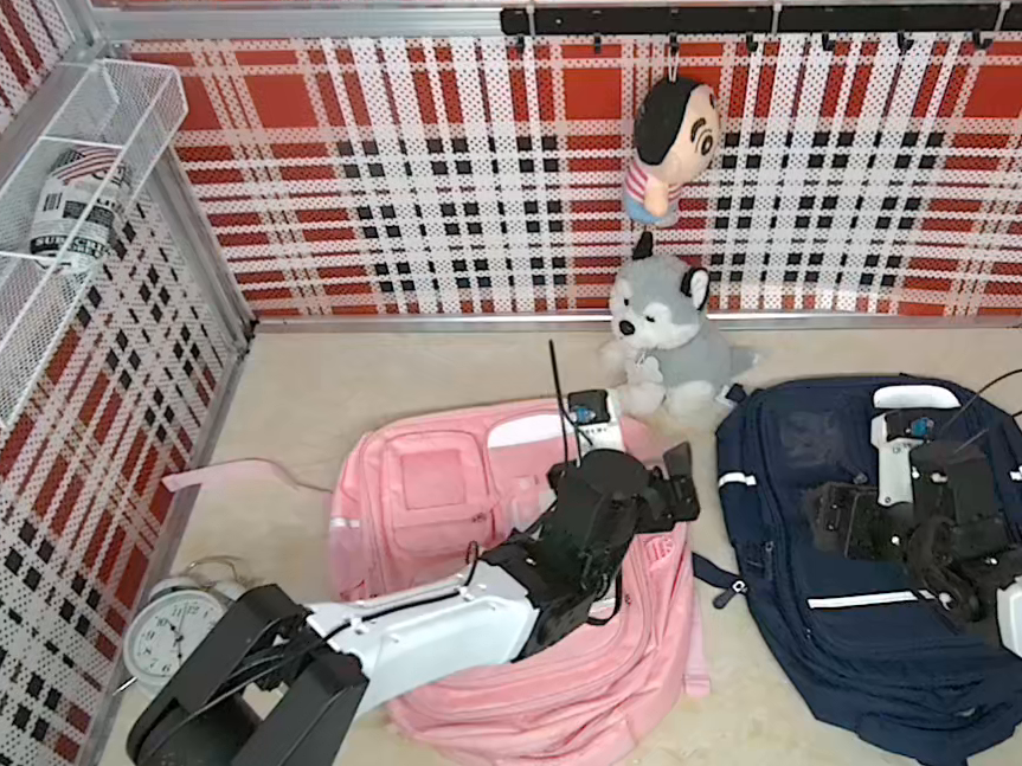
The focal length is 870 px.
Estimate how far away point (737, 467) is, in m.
1.042
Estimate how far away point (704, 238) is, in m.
1.206
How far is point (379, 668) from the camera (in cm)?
49.3
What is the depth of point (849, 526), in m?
0.817
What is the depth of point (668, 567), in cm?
94.3
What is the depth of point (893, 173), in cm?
111.2
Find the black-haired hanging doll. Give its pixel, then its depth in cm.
(679, 117), 92.0 cm
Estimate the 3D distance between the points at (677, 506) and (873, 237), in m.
0.595
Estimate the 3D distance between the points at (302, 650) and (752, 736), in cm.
52.2
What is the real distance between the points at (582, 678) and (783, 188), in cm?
66.9
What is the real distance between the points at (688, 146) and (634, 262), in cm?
15.6
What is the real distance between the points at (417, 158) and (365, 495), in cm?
42.7
